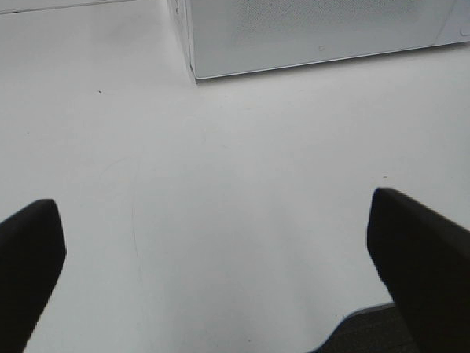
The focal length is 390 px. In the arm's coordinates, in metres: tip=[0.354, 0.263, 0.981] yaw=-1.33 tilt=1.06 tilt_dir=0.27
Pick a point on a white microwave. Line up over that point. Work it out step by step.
White microwave: pixel (244, 23)
Spot straight below the gripper: below the picture
Gap right in the picture ≈ 0.030 m
Gap up in the picture ≈ 0.381 m
Picture right, in the arm's axes = (cos(yaw), sin(yaw)) = (cos(-1.33), sin(-1.33)) = (0.238, -0.971)
Picture up, in the arm's axes = (-sin(yaw), cos(yaw)) = (0.971, 0.238)
Move = gap right × picture right + gap up × picture up = 0.030 × (0.238, -0.971) + 0.381 × (0.971, 0.238) = (0.377, 0.062) m
Target = tip + move = (0.354, 0.263) + (0.377, 0.062) = (0.731, 0.325) m
Length of the move = √(0.377² + 0.062²) = 0.382 m
Lined up before the move (within 0.02 m)? 0.382 ≥ 0.02, so no
